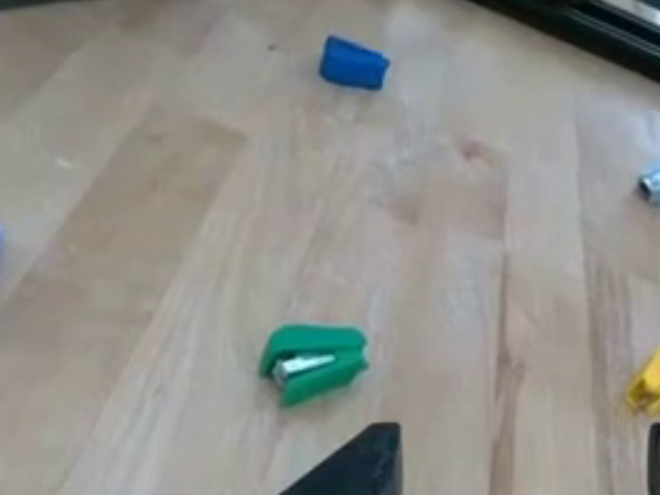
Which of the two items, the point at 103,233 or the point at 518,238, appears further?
the point at 518,238

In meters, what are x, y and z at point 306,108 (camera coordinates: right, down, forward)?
(-0.011, -0.074, 0.452)

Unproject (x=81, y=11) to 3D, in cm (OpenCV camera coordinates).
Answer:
(-12.8, -12.3, 45.8)

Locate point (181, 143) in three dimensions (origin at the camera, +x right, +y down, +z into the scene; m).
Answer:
(-0.068, -0.048, 0.399)

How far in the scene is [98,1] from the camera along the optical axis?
1.541 feet

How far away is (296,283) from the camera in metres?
0.349

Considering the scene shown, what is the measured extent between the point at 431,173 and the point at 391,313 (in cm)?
11.7

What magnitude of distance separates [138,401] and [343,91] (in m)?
0.251

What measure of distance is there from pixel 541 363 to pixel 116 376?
18.0 centimetres

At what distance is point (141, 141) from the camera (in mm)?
391

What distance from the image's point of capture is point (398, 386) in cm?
32.2

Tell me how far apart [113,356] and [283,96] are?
20.6cm

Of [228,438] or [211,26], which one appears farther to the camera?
[211,26]

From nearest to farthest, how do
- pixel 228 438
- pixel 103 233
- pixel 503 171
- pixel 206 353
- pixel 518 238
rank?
pixel 228 438 → pixel 206 353 → pixel 103 233 → pixel 518 238 → pixel 503 171

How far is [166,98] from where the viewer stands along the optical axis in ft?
1.385

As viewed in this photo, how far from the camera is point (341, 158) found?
428 millimetres

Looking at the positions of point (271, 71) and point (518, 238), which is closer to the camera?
point (518, 238)

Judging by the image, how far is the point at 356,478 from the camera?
8.4 cm

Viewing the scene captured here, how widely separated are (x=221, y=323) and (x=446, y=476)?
104mm

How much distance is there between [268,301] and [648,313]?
20.4cm

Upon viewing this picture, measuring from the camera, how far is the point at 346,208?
1.306ft

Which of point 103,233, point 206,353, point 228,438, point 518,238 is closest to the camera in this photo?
point 228,438

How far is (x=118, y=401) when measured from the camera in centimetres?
28.3
